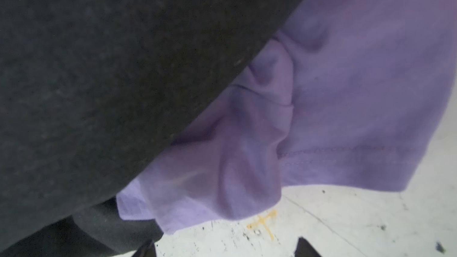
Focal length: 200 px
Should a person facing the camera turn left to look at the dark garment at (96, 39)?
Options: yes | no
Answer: no
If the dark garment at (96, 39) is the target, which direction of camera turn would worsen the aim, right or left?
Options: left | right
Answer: right
